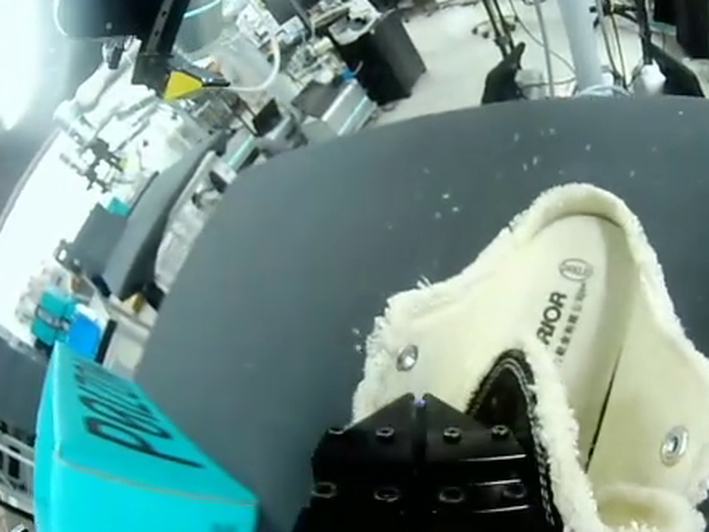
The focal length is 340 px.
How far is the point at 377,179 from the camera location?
0.32 meters

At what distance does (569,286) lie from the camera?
13.6 cm

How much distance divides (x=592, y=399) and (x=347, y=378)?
5.89 inches

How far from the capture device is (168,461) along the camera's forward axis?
207 mm

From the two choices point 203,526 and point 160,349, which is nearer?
point 203,526

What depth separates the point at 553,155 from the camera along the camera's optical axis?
218 millimetres

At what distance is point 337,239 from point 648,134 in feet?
0.91

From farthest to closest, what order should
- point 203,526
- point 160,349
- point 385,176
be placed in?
1. point 160,349
2. point 385,176
3. point 203,526

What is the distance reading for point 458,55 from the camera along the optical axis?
199.8 cm

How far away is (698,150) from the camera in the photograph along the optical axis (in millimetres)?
143

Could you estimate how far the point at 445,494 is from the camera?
0.209ft

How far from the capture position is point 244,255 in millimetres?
380

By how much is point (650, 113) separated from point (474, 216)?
0.620 ft

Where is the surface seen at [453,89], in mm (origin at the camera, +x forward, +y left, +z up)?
(1742, -536, 1040)

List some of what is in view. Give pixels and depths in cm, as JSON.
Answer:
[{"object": "sneaker", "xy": [600, 365], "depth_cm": 11.6}]

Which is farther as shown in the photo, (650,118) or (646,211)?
(650,118)

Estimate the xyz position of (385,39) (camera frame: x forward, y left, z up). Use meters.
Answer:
(1.780, -0.130, 1.406)

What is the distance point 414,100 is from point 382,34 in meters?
0.49
